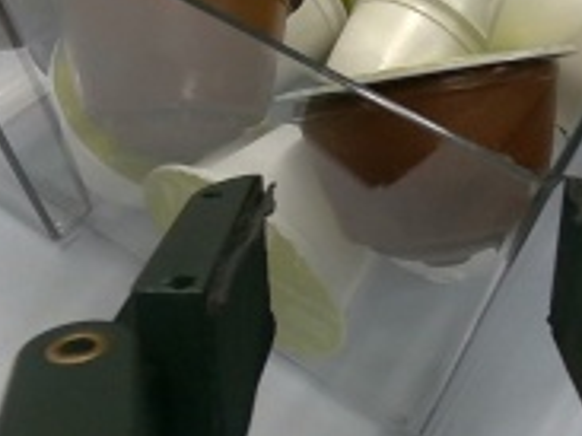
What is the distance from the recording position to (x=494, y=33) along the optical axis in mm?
157

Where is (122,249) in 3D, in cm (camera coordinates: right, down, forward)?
(-4.5, 0.9, 19.3)

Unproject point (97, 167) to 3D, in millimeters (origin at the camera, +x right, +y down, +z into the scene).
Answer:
(-43, -11, 161)

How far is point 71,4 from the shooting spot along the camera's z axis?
4.75 inches

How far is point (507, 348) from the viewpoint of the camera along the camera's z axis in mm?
170

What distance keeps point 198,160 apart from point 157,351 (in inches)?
2.28

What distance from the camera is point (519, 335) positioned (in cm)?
17.2

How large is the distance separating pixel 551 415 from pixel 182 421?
11.0 centimetres

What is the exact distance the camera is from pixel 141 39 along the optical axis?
0.384 ft

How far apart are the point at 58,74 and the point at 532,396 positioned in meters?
0.128

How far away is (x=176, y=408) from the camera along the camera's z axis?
0.081m

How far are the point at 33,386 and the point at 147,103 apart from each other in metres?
0.070

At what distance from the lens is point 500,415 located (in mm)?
160

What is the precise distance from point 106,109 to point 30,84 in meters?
0.020

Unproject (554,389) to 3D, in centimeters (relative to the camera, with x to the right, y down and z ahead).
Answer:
(6.5, 4.2, 16.3)

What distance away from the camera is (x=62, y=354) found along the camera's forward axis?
0.246ft

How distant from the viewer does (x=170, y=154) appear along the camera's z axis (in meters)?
0.135
